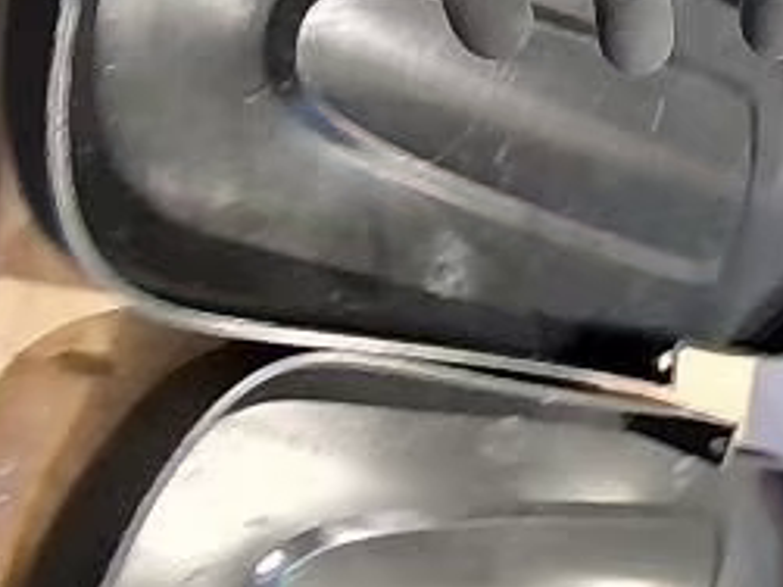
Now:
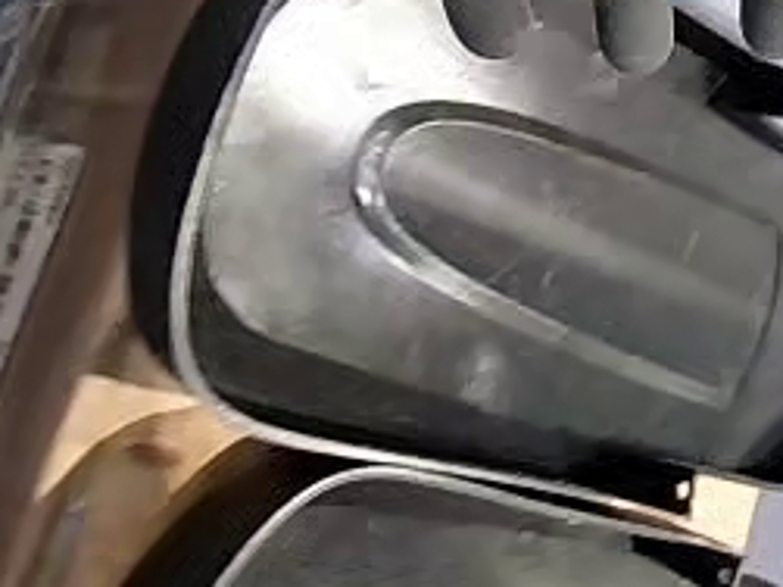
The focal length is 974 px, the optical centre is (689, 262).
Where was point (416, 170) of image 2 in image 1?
[337, 42]
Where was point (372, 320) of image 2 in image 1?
[310, 205]
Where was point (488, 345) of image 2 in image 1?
[445, 227]
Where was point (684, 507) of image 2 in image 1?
[667, 377]
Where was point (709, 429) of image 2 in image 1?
[695, 305]
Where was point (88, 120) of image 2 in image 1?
out of view
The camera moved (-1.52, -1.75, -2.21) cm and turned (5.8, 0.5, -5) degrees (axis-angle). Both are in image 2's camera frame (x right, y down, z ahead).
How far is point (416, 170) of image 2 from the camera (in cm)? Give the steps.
In image 1: (337, 42)
Lens distortion: small
Corrected for the turn = (337, 42) rotated by (-5.8, -0.5, 5) degrees = (350, 114)
Parallax in x = 350 - 416 = -66 px
Pixels from centre = 350 - 689 = -339 px
Depth = (focal length * move right - pixels from centre * move ahead) / parallax = (974 * (-1.52) - (-339) * (-2.21)) / (-66) = (-1480.48 - 749.19) / (-66) = -2229.67 / (-66) = 33.8 cm
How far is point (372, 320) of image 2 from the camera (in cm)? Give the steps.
In image 1: (310, 205)
Lens distortion: small
Corrected for the turn = (310, 205) rotated by (-5.8, -0.5, 5) degrees = (303, 270)
Parallax in x = 303 - 372 = -69 px
Pixels from centre = 303 - 689 = -386 px
Depth = (focal length * move right - pixels from centre * move ahead) / parallax = (974 * (-1.52) - (-386) * (-2.21)) / (-69) = (-1480.48 - 853.06) / (-69) = -2333.54 / (-69) = 33.8 cm
